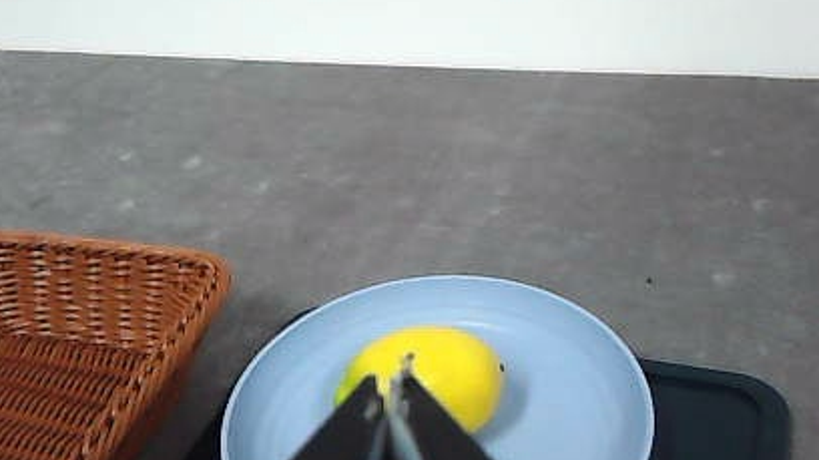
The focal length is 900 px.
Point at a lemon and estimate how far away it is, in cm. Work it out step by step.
Location: (454, 362)
Endpoints: (353, 357), (501, 388)
Size in the image = sqrt((501 - 353)^2 + (388 - 357)^2) = 151 px
Physical size ≈ 6.8 cm
Depth = focal length * physical size / size in the image = 900 * 6.8 / 151 = 40.5 cm
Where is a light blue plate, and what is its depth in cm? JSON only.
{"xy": [569, 432], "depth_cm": 41.9}
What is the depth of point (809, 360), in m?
0.455
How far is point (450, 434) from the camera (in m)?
0.108
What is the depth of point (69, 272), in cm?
51.3
